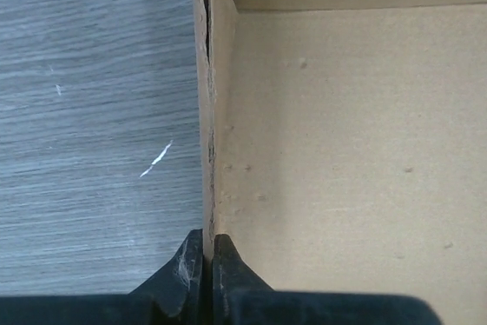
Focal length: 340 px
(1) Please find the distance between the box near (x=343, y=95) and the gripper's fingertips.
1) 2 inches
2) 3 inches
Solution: 2) 3 inches
